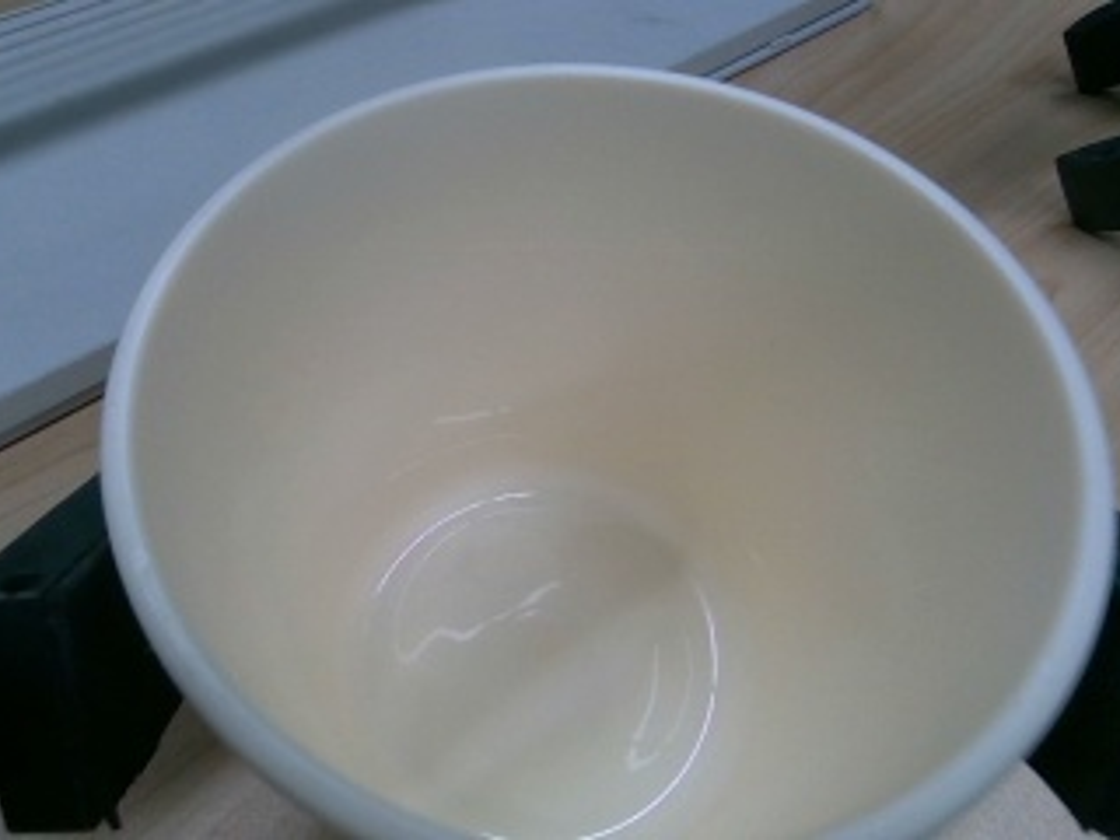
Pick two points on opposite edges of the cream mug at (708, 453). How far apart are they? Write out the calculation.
True size: about 8.4 cm
Edges: (106, 453), (1104, 453)
Size in the image = 1104 - 106 = 998 px
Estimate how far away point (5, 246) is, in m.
0.18
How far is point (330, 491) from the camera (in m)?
0.10
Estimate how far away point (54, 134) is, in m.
0.20
